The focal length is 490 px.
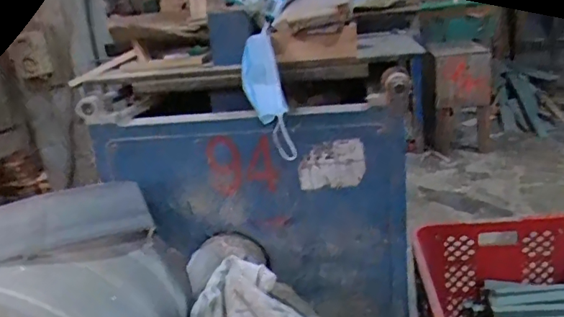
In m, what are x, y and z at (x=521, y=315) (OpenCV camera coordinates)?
(0.530, 0.347, 1.072)

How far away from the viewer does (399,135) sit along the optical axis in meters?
0.727

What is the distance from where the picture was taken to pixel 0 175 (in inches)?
93.76

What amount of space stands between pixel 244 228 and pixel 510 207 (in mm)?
1654

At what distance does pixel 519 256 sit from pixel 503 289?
94 millimetres

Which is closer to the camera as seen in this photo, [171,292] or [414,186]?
[171,292]

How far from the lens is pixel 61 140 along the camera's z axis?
1242 millimetres

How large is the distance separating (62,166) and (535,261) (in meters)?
1.213

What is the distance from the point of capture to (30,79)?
1.179 m

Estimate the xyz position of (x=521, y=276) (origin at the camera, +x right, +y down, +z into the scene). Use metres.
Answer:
(0.595, 0.293, 1.207)

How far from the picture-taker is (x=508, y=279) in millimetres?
1196

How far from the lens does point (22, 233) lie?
64.0 cm

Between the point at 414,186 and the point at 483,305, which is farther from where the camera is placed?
the point at 414,186

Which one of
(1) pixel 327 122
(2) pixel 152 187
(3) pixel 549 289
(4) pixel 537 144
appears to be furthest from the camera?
(4) pixel 537 144

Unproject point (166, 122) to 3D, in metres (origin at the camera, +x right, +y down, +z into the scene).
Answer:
(-0.187, -0.059, 0.786)

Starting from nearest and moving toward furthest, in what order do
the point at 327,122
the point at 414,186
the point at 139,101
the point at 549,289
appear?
the point at 327,122
the point at 139,101
the point at 549,289
the point at 414,186

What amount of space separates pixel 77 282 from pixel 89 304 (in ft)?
0.113

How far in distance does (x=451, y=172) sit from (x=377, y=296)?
167.0 cm

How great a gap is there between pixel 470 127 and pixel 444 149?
317 millimetres

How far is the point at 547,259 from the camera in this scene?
3.832 feet

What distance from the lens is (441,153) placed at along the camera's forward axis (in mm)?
2515

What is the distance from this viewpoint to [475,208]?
202.0 centimetres

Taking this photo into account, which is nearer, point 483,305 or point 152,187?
point 152,187
